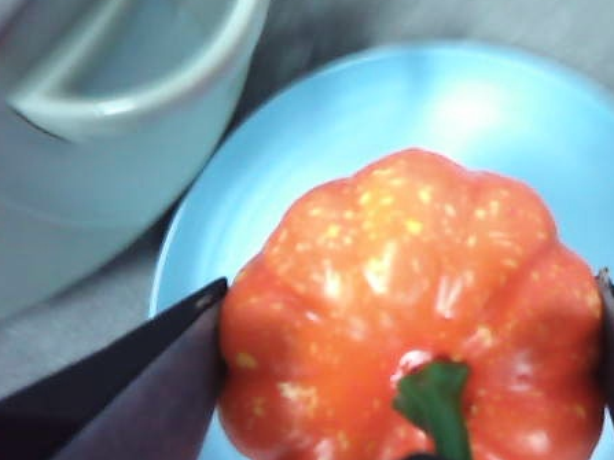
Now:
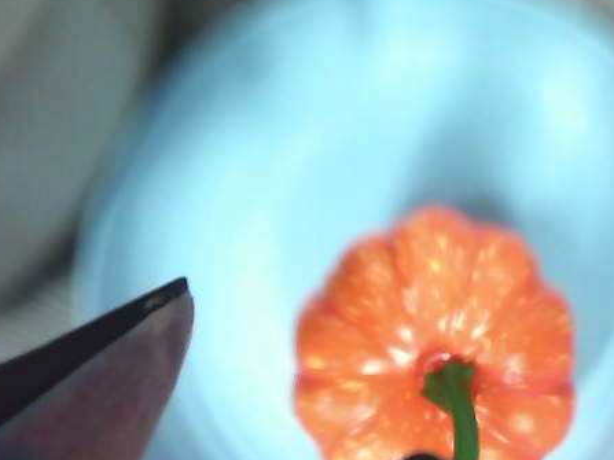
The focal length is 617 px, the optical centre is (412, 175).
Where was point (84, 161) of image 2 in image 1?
[182, 168]
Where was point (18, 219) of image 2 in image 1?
[122, 211]
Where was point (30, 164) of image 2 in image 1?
[150, 163]
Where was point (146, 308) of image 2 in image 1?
on the gripper
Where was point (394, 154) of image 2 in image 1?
hidden
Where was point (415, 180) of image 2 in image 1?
hidden
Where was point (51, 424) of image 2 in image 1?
on the gripper
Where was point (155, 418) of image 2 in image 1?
on the gripper
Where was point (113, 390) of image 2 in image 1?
on the gripper
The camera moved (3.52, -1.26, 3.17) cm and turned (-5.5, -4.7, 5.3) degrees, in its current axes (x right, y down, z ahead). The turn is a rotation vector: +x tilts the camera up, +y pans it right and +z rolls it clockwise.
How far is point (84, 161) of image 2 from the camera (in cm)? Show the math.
Same point in image 1: (182, 168)
Lens distortion: small
With the camera's turn undone = (182, 168) rotated by (5.5, 4.7, -5.3) degrees = (235, 128)
Disparity in x = 235 - 84 = 151 px
Pixels from centre = 235 - 412 = -177 px
Depth = (focal length * move right - pixels from centre * move ahead) / disparity = (617 * 3.52 - (-177) * 3.17) / 151 = (2171.84 - (-561.09)) / 151 = 2732.93 / 151 = 18.1 cm
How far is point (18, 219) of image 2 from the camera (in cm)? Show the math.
Same point in image 1: (122, 211)
Lens distortion: small
With the camera's turn undone = (122, 211) rotated by (5.5, 4.7, -5.3) degrees = (184, 175)
Disparity in x = 184 - 18 = 166 px
Pixels from centre = 184 - 412 = -228 px
Depth = (focal length * move right - pixels from centre * move ahead) / disparity = (617 * 3.52 - (-228) * 3.17) / 166 = (2171.84 - (-722.76)) / 166 = 2894.6 / 166 = 17.4 cm
